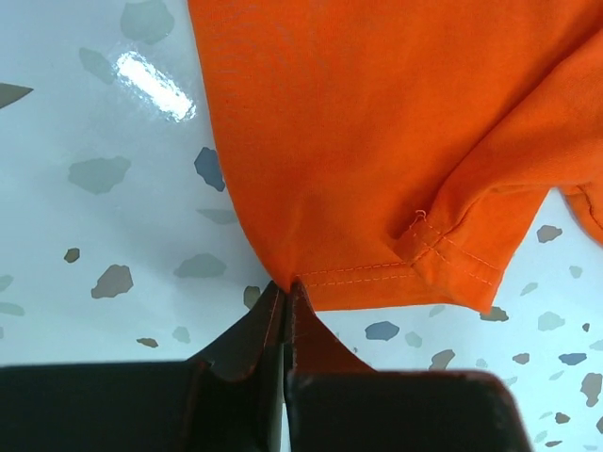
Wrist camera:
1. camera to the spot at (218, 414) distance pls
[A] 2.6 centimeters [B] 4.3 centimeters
B
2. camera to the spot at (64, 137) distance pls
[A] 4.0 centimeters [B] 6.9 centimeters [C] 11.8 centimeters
C
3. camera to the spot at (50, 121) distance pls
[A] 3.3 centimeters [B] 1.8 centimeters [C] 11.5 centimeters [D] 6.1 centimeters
C
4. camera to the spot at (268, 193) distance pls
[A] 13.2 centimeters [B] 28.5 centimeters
A
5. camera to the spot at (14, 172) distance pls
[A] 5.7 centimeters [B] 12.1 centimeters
B
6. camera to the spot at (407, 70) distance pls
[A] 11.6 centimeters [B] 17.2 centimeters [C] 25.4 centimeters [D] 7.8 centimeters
A
